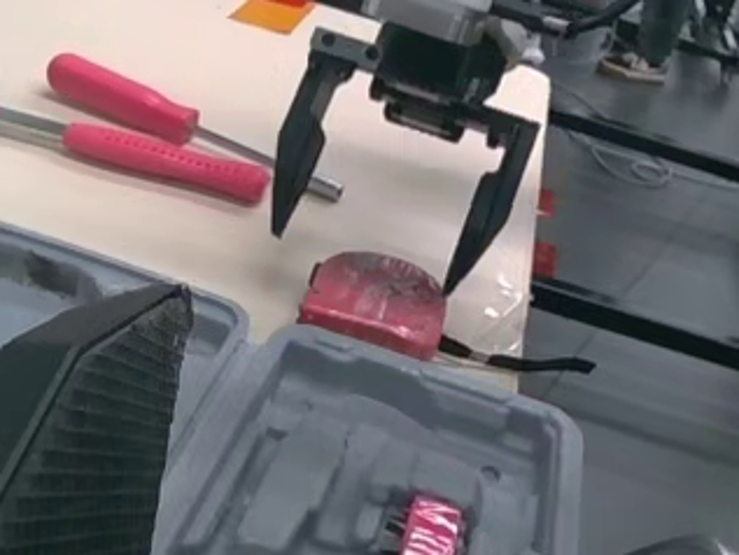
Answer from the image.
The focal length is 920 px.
camera-to-spot at (367, 304) distance ... 38 cm
estimated depth of the spot at (115, 383) ... 8 cm
nearer of the spot at (113, 479) and the spot at (99, 127) ... The spot at (113, 479)
camera-to-spot at (483, 425) distance ... 33 cm
